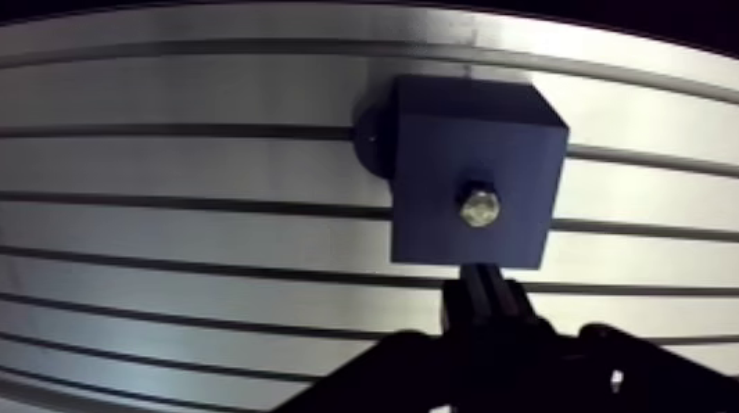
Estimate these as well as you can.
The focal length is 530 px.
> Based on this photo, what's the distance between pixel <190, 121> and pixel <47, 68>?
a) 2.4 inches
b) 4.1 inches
b
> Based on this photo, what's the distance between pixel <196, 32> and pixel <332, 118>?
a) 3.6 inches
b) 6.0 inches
a
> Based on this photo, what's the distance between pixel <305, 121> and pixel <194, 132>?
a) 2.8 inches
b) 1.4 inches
a
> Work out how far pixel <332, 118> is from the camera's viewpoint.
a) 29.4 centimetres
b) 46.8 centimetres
a
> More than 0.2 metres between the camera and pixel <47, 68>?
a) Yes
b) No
a
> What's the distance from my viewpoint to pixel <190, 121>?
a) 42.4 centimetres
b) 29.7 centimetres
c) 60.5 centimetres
b
